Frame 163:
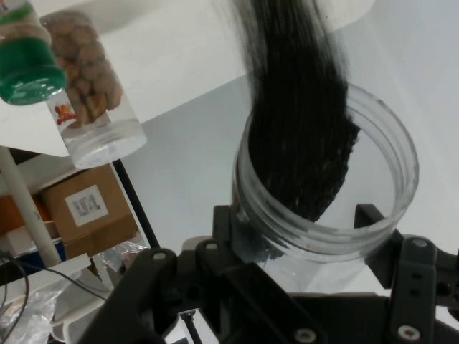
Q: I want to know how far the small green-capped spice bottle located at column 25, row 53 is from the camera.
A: 22.8 centimetres
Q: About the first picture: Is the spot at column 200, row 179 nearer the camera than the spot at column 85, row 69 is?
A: no
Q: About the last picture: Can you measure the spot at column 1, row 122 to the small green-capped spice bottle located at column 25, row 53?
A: 32.7 centimetres
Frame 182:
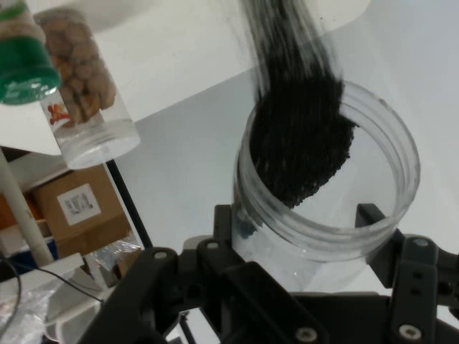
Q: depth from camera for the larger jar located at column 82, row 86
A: 35.2 centimetres
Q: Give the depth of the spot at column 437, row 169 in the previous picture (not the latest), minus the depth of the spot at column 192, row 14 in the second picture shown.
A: 47.2 centimetres
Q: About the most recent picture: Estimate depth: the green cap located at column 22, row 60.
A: 22.5 centimetres
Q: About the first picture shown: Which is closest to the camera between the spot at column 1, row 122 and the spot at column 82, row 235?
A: the spot at column 1, row 122
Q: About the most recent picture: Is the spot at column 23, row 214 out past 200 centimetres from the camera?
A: no
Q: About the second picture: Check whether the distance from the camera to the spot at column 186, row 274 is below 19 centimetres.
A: yes
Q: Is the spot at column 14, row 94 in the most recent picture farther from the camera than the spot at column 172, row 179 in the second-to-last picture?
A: no
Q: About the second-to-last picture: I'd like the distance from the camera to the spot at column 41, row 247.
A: 101.7 centimetres
